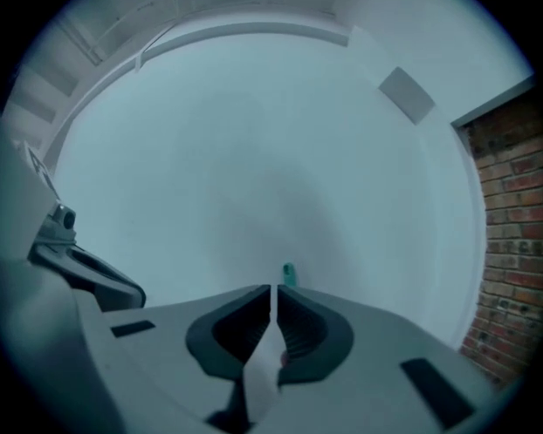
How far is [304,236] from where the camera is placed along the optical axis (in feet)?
0.87

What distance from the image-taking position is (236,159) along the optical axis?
0.883 ft

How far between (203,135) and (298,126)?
23.3cm

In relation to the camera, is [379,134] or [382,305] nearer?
[382,305]

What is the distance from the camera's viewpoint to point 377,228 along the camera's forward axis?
0.27 m

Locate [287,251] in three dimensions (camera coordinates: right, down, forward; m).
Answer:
(0.033, 0.070, 0.260)

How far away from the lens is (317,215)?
26.9 centimetres

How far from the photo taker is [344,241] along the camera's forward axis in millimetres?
267

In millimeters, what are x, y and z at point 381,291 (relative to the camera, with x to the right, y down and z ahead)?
(292, 200, 262)

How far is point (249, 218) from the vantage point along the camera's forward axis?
26.1cm

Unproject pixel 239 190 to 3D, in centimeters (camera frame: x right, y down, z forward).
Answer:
(-6.6, -5.5, 26.5)

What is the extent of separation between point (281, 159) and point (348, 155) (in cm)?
17.4

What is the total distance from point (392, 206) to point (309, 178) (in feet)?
0.83

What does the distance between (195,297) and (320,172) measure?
0.40 metres

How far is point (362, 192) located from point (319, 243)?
0.17m

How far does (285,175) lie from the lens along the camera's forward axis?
0.27m

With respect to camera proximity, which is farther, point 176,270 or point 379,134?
point 379,134

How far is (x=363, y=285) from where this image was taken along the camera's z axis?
10.31 inches

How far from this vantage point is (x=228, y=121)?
0.28 m

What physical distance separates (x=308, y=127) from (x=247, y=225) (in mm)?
279
